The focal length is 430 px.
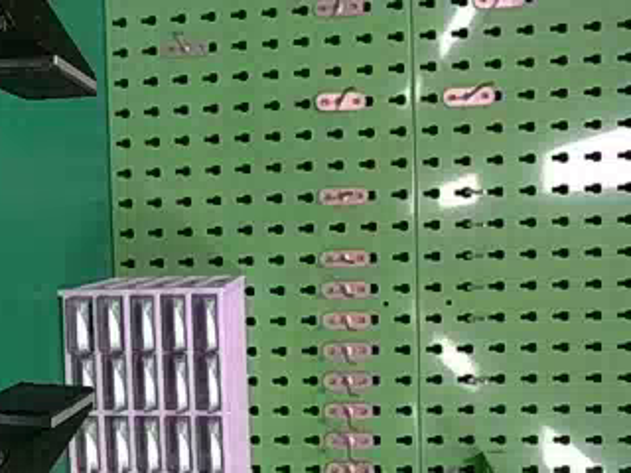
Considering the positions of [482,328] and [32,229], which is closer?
[32,229]

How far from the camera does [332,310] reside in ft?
2.279

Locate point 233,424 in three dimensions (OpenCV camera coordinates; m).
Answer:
(-0.115, 0.263, 0.585)

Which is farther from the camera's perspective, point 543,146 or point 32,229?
point 543,146

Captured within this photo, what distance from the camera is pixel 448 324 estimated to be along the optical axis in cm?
69.3

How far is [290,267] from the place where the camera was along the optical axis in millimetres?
693

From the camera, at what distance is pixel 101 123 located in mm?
670

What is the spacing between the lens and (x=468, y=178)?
685 millimetres

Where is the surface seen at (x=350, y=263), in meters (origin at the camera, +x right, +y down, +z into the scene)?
(0.055, 0.043, 0.692)

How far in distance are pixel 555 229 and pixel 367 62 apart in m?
0.396

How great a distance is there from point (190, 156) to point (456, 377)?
1.855ft

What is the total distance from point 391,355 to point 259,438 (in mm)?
265

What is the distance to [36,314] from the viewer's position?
0.503 meters

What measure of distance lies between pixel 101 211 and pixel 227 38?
0.346m

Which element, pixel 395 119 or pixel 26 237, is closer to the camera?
pixel 26 237

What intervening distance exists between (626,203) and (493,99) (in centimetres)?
26.1

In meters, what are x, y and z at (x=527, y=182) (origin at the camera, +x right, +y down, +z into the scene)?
(0.331, -0.085, 0.684)

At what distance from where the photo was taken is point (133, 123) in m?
0.689

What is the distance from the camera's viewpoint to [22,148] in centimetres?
48.9

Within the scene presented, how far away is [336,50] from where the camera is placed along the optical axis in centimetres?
68.2

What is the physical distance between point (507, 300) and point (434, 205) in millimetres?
190
